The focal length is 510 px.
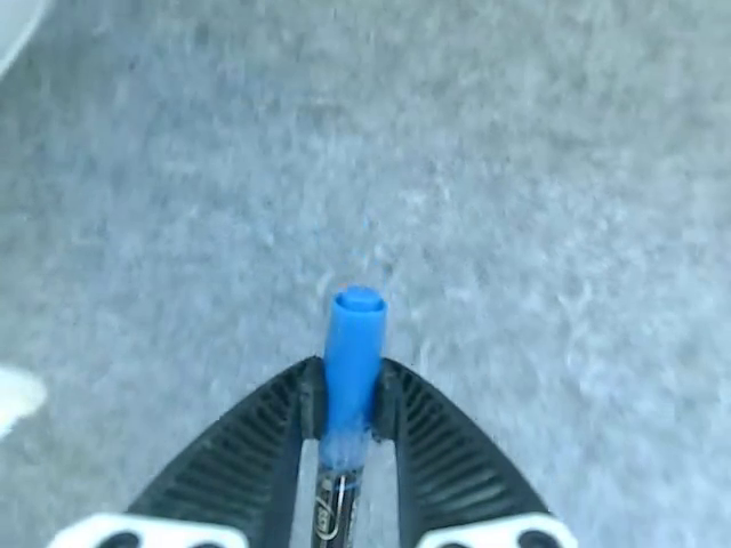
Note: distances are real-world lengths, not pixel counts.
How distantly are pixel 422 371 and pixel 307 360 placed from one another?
0.248 feet

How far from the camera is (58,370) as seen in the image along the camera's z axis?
0.712 feet

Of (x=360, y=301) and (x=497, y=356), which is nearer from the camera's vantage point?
(x=360, y=301)

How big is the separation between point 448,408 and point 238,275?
0.116 metres

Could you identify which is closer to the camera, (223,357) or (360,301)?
(360,301)

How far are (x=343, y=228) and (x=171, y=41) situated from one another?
0.090 metres

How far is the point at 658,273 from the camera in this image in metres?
0.179

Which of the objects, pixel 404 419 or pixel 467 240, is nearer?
pixel 404 419

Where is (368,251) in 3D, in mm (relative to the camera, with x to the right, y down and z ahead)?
(-5, -8, 190)

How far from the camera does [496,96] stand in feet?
0.572

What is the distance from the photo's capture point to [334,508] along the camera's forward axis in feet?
0.434

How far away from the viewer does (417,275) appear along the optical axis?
0.190 meters

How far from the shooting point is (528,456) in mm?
198

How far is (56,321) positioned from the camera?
0.213 m

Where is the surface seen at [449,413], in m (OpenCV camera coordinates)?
(0.014, 0.029, 0.108)

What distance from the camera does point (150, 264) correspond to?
20.2 centimetres

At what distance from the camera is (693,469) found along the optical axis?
7.55 inches

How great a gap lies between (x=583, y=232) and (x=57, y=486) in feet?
0.807

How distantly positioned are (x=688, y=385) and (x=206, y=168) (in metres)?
0.193

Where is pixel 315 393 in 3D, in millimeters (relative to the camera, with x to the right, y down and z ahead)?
(-15, 27, 117)
